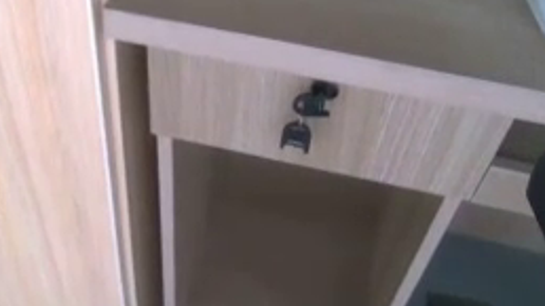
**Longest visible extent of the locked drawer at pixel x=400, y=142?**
293 mm

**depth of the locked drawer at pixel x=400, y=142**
584 mm

